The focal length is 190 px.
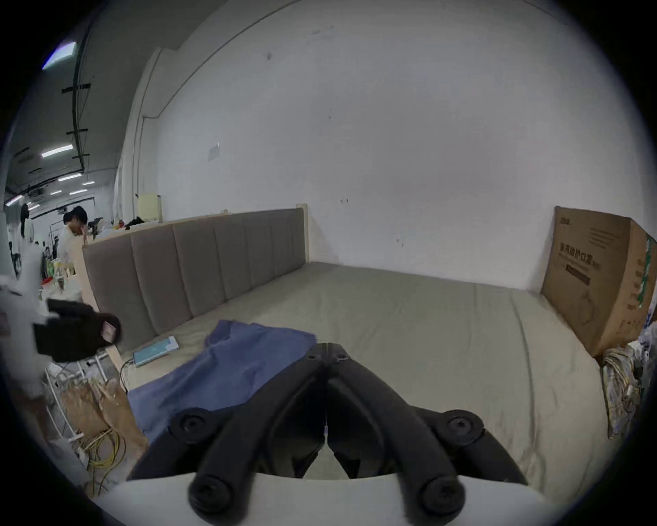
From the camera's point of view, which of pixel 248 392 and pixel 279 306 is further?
pixel 279 306

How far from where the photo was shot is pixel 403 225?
0.972 meters

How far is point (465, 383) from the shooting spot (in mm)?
313

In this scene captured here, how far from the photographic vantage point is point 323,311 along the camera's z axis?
2.181 ft

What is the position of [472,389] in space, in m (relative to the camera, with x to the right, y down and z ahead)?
(0.319, 0.279, 0.292)

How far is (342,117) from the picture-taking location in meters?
0.940

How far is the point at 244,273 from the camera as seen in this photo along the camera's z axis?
2.644 ft

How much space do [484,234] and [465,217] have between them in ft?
0.452

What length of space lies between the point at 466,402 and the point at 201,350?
67.1cm

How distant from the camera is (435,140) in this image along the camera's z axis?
75.8cm

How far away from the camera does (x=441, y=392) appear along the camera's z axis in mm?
307

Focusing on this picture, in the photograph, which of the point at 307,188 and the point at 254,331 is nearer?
the point at 254,331

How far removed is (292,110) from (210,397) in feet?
5.061

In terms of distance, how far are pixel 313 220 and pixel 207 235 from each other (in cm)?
70.7

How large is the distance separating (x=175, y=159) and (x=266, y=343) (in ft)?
10.271

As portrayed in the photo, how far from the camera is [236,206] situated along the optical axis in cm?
153.4

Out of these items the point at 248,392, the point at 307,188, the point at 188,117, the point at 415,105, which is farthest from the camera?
the point at 188,117

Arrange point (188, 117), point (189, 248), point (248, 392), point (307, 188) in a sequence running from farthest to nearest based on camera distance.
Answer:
point (188, 117)
point (307, 188)
point (189, 248)
point (248, 392)

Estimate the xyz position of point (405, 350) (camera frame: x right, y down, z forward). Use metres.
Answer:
(0.202, 0.229, 0.454)

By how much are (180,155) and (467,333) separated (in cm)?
335.3

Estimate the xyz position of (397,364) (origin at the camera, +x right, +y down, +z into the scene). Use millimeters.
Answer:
(167, 243, 410)

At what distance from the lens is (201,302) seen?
622 mm

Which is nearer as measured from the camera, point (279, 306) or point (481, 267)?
point (279, 306)
